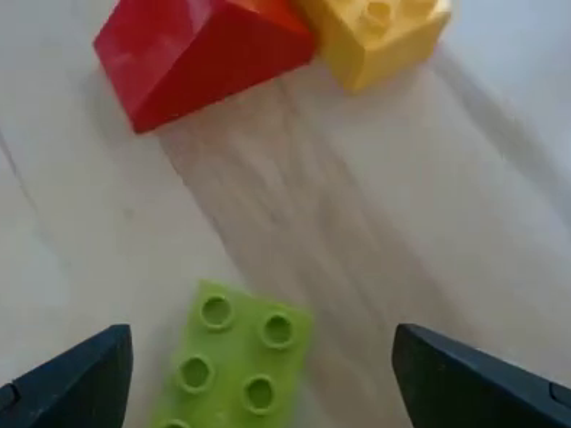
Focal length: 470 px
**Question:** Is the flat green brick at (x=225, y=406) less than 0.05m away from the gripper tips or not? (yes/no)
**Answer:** Yes

